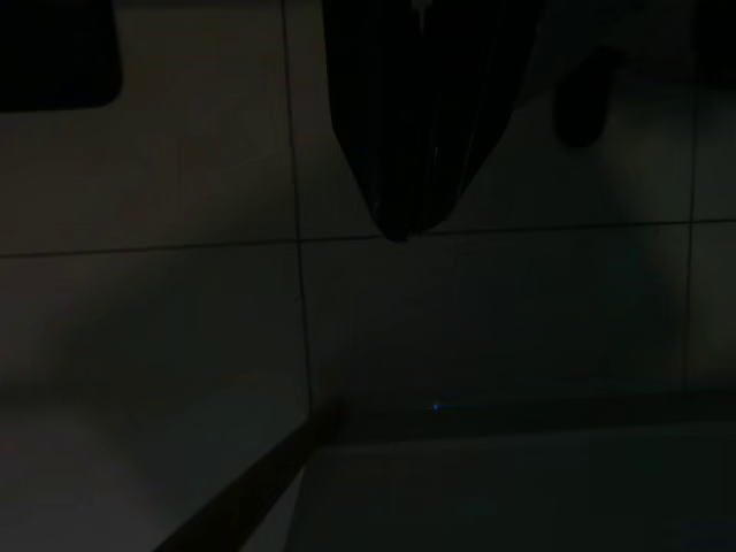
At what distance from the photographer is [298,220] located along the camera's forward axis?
25.28 inches

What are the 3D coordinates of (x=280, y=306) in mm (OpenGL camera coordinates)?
(-126, -31, -662)

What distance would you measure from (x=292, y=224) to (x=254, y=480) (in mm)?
349

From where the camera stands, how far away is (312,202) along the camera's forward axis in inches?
25.19

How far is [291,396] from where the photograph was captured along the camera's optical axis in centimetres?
68.1

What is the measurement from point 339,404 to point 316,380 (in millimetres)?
51

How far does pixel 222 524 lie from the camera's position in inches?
13.23

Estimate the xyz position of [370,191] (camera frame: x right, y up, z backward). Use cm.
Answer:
(0.1, 1.8, -8.8)

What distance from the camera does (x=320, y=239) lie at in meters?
0.650

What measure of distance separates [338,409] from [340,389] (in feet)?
0.100

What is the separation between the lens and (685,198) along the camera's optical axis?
65.3 centimetres

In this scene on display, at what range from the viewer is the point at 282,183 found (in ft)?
2.082

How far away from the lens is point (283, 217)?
0.641 m

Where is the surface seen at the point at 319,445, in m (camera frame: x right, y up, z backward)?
(-0.060, -0.202, -0.572)

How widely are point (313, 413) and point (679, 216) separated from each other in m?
0.610

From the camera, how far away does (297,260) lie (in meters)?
0.653
